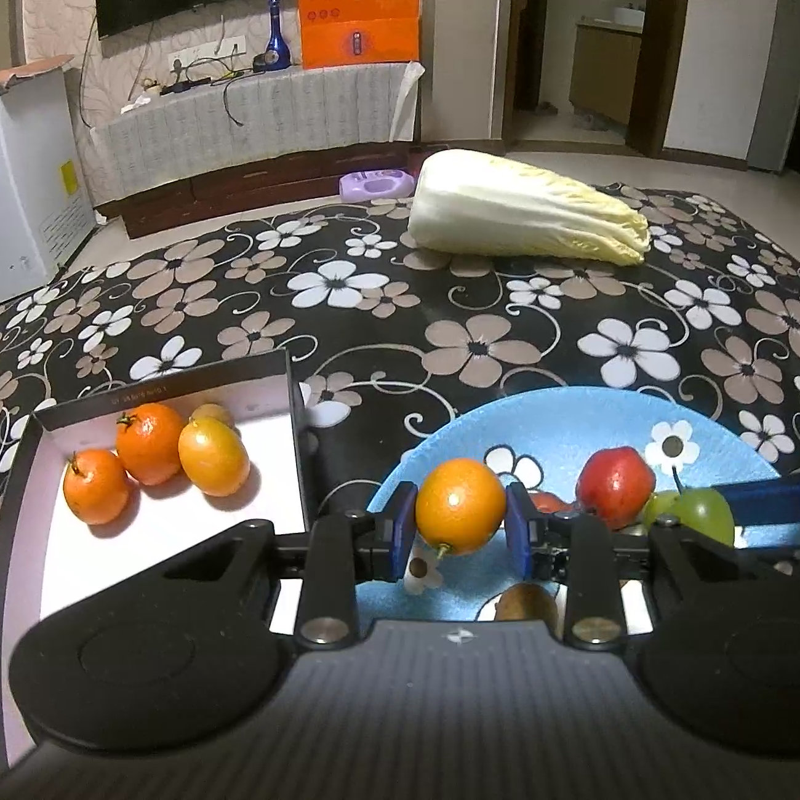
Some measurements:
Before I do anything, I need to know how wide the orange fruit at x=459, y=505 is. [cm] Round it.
3 cm.

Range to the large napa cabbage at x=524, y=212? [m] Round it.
0.33 m.

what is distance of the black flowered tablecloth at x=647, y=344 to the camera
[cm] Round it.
31 cm.

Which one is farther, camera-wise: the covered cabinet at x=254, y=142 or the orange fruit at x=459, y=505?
The covered cabinet.

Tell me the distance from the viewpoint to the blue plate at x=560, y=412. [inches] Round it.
9 in.

